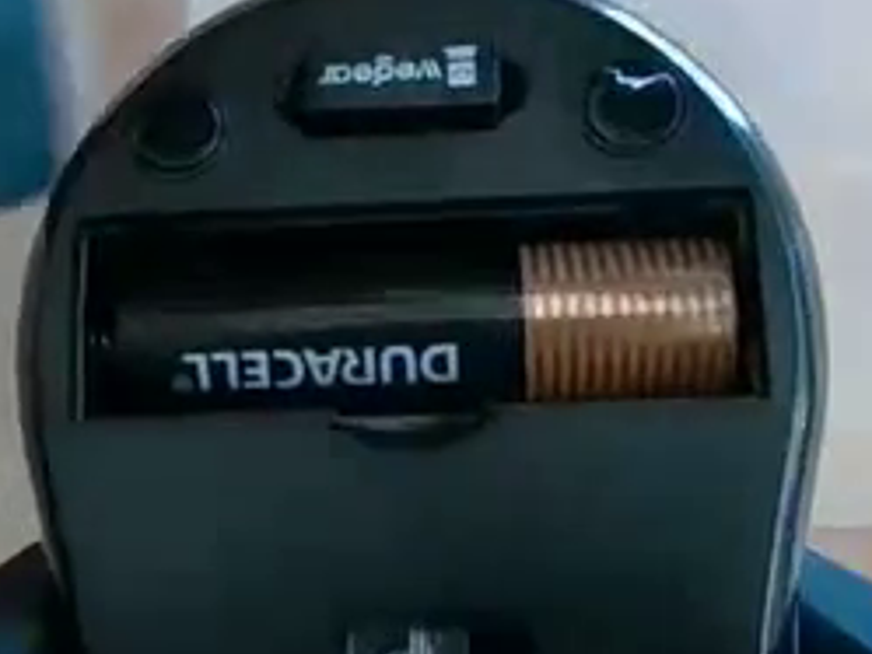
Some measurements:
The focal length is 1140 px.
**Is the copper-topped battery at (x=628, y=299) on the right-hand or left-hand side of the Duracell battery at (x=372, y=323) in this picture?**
right

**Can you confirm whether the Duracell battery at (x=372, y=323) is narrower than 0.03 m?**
yes

